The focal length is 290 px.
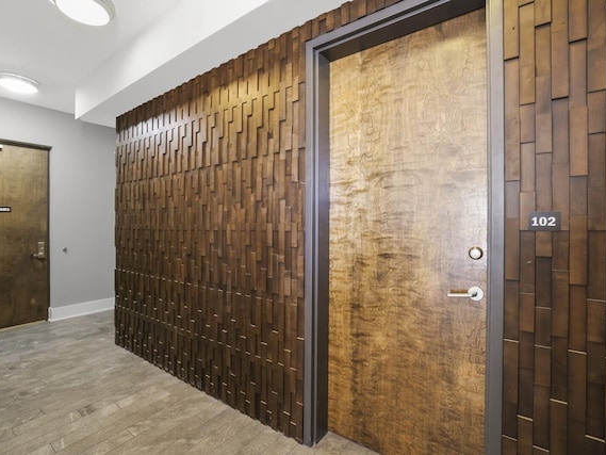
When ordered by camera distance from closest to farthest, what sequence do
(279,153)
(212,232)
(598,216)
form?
(598,216) → (279,153) → (212,232)

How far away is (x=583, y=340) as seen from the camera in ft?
3.53

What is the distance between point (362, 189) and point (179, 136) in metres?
1.83

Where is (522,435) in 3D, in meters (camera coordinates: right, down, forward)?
(0.89, 0.84, 1.18)

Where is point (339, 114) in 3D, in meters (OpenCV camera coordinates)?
(0.23, -0.72, 1.87)

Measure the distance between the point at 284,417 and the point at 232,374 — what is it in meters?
0.53

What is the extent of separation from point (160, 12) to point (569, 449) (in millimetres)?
3512

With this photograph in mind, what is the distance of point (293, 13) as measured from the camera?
175cm

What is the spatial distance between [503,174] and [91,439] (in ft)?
9.11

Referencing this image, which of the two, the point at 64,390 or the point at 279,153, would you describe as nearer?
the point at 279,153

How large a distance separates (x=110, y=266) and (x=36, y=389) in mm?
2658

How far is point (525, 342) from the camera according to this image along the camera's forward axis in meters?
1.17

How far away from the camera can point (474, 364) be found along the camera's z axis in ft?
4.80

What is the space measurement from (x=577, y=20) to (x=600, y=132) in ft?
1.40

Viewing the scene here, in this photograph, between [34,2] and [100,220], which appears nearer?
[34,2]

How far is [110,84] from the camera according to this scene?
2898 mm

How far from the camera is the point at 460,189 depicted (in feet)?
4.91

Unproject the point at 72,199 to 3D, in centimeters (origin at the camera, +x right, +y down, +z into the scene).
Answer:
(-347, -42, 440)

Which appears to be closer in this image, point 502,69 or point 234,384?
point 502,69

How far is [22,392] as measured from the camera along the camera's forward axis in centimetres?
239

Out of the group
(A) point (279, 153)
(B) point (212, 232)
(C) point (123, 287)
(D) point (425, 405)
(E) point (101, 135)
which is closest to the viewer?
(D) point (425, 405)

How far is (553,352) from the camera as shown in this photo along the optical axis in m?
1.13

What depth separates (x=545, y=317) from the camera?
1.13 meters
